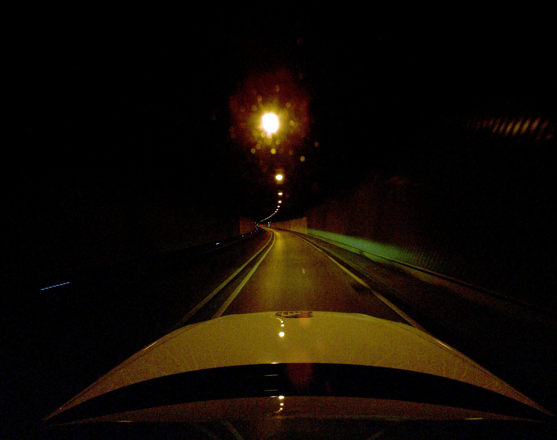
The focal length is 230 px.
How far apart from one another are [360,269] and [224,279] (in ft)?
13.9

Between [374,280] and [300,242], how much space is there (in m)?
13.8

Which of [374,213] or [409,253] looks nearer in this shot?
[409,253]

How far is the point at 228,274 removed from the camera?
731 cm

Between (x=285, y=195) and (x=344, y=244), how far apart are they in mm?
12579

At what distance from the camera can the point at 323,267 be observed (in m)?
8.00

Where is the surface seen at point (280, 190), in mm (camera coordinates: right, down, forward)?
(205, -2723, 21498)

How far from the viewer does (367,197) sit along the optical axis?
30.8ft

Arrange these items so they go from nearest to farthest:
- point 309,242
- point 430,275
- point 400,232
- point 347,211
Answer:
point 430,275
point 400,232
point 347,211
point 309,242

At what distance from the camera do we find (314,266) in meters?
8.25

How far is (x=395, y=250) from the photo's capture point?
6781 millimetres

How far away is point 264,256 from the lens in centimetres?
1125

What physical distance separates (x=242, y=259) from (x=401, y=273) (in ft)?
21.8

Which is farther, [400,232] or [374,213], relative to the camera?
[374,213]

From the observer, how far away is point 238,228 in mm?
30833

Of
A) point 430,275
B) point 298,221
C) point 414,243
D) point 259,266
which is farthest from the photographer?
point 298,221

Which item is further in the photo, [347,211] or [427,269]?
[347,211]

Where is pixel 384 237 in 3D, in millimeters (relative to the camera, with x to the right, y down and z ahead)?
(3614, 578, 7588)

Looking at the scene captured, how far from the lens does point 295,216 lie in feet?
163

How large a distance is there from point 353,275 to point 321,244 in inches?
377

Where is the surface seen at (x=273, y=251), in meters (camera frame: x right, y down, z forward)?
(-0.27, 1.82, 13.23)

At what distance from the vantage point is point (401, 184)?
6.49m

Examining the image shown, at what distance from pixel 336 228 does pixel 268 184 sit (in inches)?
270
